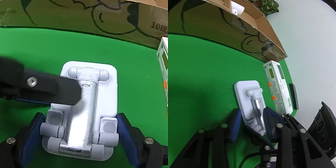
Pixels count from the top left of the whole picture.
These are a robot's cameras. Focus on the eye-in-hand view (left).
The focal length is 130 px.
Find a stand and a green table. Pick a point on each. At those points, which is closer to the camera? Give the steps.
Stand: pixel (89, 109), depth: about 11.1 cm
Green table: pixel (40, 52), depth: about 19.3 cm
Compare the depths: 11.1 < 19.3
Closer: stand
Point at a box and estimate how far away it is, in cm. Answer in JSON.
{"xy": [99, 14], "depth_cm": 18.6}
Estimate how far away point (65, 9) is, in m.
0.193
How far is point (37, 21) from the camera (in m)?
0.227
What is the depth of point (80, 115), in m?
0.108
